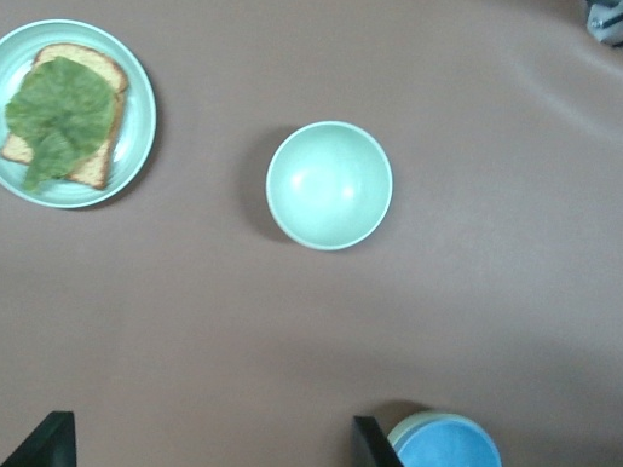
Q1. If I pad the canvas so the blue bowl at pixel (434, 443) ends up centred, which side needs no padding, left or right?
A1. left

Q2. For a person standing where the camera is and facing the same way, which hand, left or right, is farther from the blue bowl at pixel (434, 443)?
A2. left

